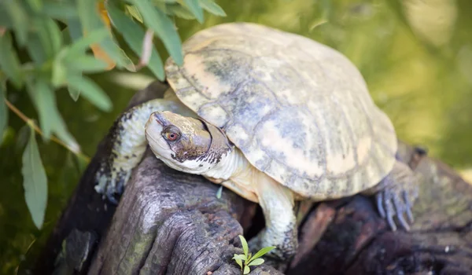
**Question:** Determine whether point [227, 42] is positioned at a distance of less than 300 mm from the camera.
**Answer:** no

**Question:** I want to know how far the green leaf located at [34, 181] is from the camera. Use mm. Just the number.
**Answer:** 421

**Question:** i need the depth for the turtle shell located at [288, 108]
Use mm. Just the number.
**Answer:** 526

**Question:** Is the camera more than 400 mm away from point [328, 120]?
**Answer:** yes

